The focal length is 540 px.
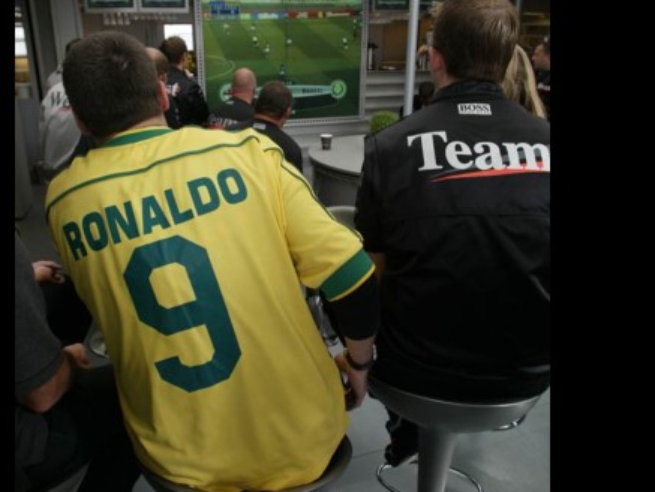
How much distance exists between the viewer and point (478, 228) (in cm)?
116

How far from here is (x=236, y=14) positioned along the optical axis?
6.43 m

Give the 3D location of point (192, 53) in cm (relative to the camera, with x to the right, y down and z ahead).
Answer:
(-169, -242, 648)

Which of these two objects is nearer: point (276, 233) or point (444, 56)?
point (276, 233)

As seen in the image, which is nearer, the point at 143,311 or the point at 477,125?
the point at 143,311

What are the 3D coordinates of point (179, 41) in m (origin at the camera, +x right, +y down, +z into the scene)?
(-1.22, -1.68, 4.22)

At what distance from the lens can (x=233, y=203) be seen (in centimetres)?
100

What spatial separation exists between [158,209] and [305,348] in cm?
40

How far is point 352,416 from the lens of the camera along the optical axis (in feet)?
8.47

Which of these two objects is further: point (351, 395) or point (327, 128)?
point (327, 128)

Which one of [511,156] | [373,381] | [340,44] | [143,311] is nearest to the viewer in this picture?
[143,311]

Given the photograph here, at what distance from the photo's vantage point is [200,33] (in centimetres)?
635

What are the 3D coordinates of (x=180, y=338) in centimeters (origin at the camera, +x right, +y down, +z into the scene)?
(-27, 17, 99)

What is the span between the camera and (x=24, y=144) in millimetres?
5111

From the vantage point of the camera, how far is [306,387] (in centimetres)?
110

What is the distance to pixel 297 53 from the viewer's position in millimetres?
6912

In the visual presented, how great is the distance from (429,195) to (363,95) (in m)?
6.67

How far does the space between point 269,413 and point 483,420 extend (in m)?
0.54

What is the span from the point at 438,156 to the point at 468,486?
1586 millimetres

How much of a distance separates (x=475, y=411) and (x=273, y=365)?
52cm

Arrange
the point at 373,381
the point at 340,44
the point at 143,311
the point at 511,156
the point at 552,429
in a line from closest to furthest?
the point at 552,429 → the point at 143,311 → the point at 511,156 → the point at 373,381 → the point at 340,44

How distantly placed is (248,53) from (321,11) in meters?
1.13

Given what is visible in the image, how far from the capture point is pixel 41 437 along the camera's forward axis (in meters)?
1.12
